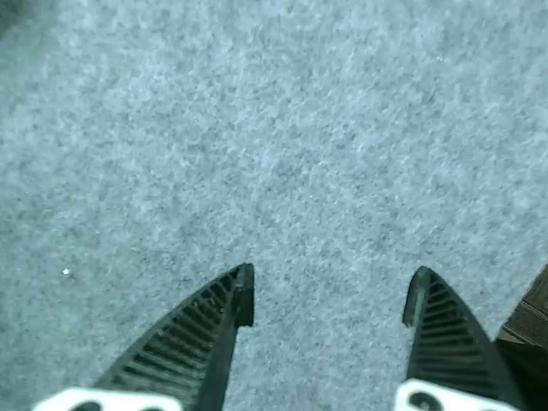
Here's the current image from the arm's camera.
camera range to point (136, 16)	0.138 metres
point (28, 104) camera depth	0.138 metres
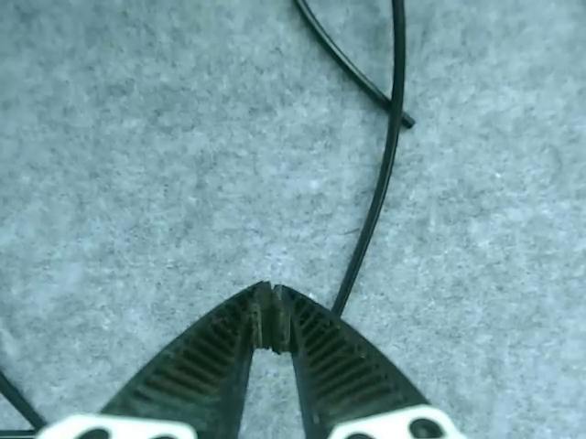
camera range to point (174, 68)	0.134 metres
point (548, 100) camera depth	0.130 metres
